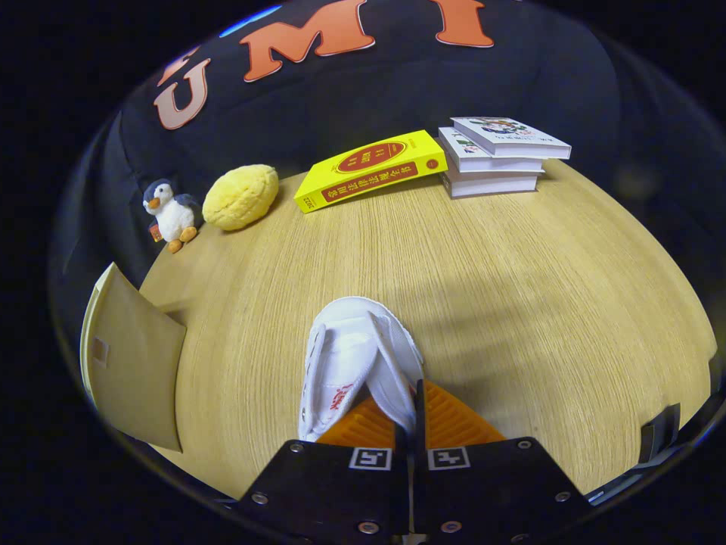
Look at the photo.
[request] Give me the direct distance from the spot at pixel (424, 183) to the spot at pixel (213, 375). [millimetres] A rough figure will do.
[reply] 450
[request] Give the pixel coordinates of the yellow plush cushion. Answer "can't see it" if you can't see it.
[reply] (241, 197)
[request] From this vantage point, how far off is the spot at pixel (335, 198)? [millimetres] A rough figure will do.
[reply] 387
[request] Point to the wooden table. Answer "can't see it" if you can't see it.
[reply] (522, 288)
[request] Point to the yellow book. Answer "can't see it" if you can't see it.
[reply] (371, 170)
